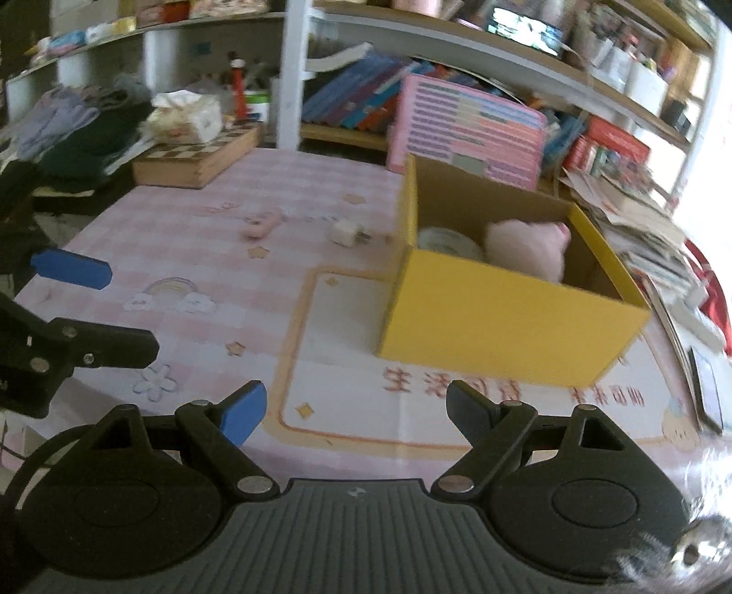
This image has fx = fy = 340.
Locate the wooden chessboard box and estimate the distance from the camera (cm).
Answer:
(197, 157), 47.6 centimeters
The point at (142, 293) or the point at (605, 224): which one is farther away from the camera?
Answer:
point at (605, 224)
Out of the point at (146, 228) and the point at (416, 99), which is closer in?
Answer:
point at (146, 228)
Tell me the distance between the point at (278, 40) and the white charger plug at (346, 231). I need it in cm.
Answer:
73.9
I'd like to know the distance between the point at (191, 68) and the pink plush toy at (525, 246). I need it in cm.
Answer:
104.1
